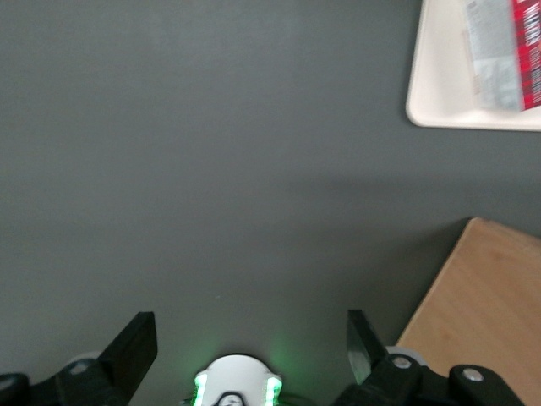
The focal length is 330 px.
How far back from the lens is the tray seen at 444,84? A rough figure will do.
508 mm
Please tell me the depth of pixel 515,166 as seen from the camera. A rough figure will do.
550 mm
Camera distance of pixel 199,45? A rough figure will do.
503 mm
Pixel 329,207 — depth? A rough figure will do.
588 mm
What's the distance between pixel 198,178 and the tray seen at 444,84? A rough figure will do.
429 mm
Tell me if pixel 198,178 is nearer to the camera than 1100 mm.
yes
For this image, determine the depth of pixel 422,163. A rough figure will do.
555 mm
